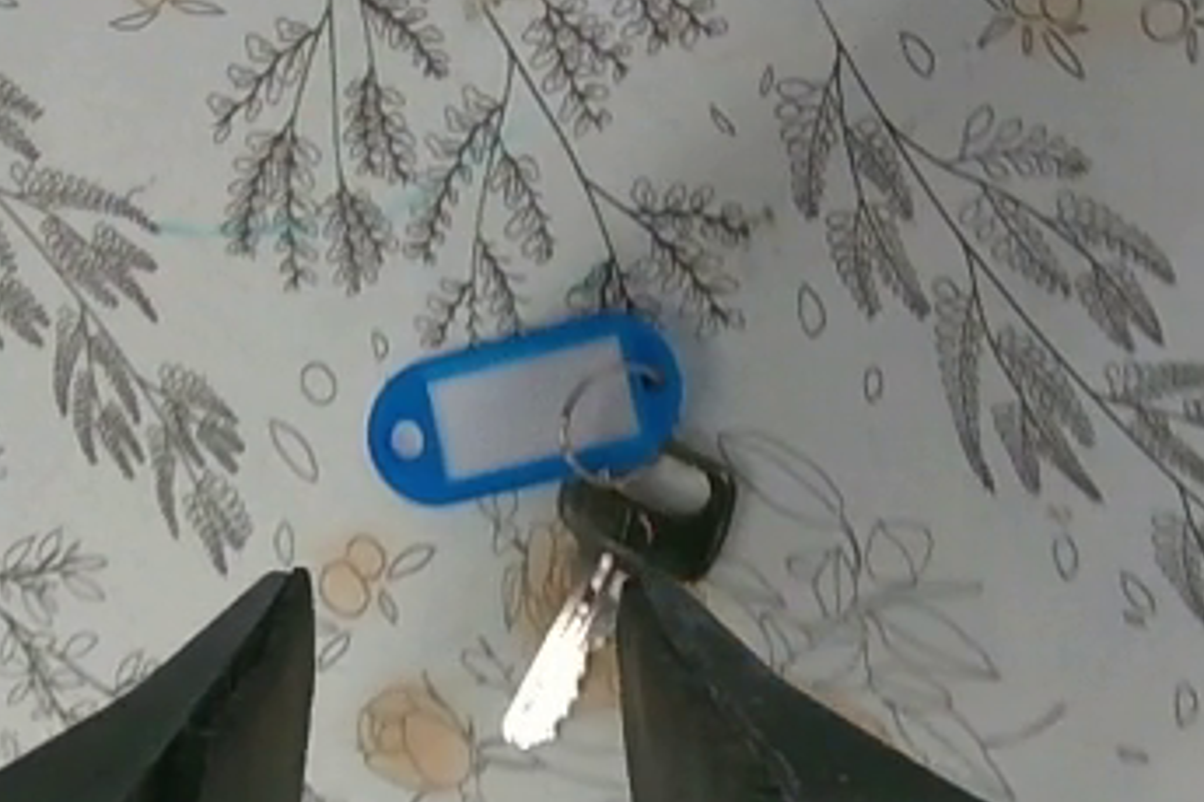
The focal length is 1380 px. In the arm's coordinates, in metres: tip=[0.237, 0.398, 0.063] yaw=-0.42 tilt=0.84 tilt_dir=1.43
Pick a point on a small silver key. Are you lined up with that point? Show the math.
Small silver key: at (544, 702)
Where the gripper would land if lowered vertically: (580, 529)
Error right in the image ~ -0.007 m
Error up in the image ~ -0.027 m
Image right, in the arm's axes = (cos(yaw), sin(yaw)) = (cos(-0.42), sin(-0.42)) = (0.913, -0.408)
Image up, in the arm's axes = (-sin(yaw), cos(yaw)) = (0.408, 0.913)
Move = error right * image right + error up * image up = -0.007 * (0.913, -0.408) + (-0.027) * (0.408, 0.913) = (-0.017, -0.022) m
Target = tip + move = (0.237, 0.398) + (-0.017, -0.022) = (0.220, 0.376) m
Length of the move = sqrt((-0.017)**2 + (-0.022)**2) = 0.028 m
Lined up (within 0.02 m)? 0.028 >= 0.02, so no
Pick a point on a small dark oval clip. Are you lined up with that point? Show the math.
Small dark oval clip: at (652, 537)
Where the gripper would land if lowered vertically: (580, 529)
Error right in the image ~ 0.010 m
Error up in the image ~ -0.001 m
Image right, in the arm's axes = (cos(yaw), sin(yaw)) = (cos(-0.42), sin(-0.42)) = (0.913, -0.408)
Image up, in the arm's axes = (-sin(yaw), cos(yaw)) = (0.408, 0.913)
Move = error right * image right + error up * image up = 0.010 * (0.913, -0.408) + (-0.001) * (0.408, 0.913) = (0.009, -0.005) m
Target = tip + move = (0.237, 0.398) + (0.009, -0.005) = (0.246, 0.393) m
Length of the move = sqrt(0.009**2 + (-0.005)**2) = 0.010 m
Lined up (within 0.02 m)? 0.010 < 0.02, so yes
